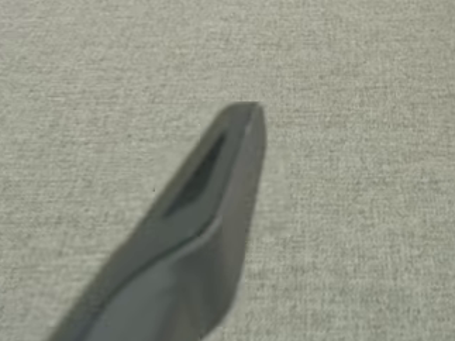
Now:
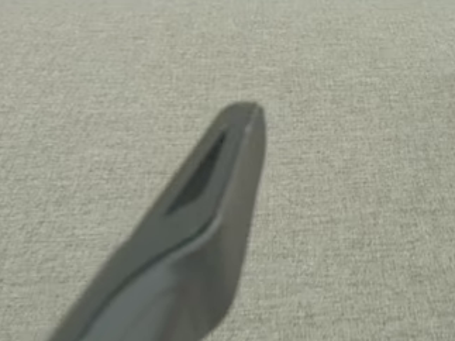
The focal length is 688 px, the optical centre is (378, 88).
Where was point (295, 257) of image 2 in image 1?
[415, 127]
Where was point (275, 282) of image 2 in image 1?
[397, 149]
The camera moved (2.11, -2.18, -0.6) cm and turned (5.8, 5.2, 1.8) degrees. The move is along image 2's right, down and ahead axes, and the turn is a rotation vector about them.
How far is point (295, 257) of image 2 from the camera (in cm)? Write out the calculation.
In image 1: (415, 127)
Lens distortion: small
With the camera's turn undone = (415, 127) rotated by (-5.8, -5.2, -1.8) degrees = (355, 197)
Shift in x = 355 − 295 = 60 px
Pixels from centre = 355 − 378 = -23 px
Depth = (focal length × move right − pixels from centre × move ahead) ÷ shift = (688 × 2.11 − (-23) × (-0.6)) ÷ 60 = (1451.68 − 13.8) ÷ 60 = 1437.88 ÷ 60 = 24.0 cm
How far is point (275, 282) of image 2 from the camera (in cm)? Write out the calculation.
In image 1: (397, 149)
Lens distortion: small
With the camera's turn undone = (397, 149) rotated by (-5.8, -5.2, -1.8) degrees = (337, 221)
Shift in x = 337 − 275 = 62 px
Pixels from centre = 337 − 378 = -41 px
Depth = (focal length × move right − pixels from centre × move ahead) ÷ shift = (688 × 2.11 − (-41) × (-0.6)) ÷ 62 = (1451.68 − 24.6) ÷ 62 = 1427.08 ÷ 62 = 23.0 cm
